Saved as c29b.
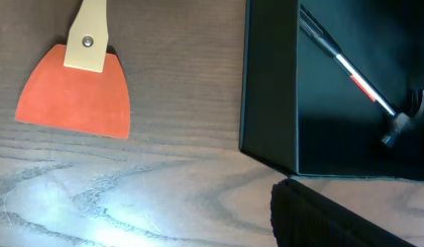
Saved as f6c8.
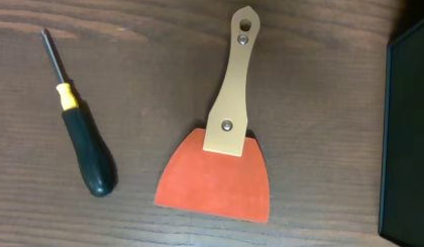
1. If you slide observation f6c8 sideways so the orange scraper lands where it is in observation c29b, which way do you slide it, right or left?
left
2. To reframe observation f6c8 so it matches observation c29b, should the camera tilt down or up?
down
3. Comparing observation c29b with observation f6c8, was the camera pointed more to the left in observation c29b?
no
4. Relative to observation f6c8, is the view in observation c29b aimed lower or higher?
lower
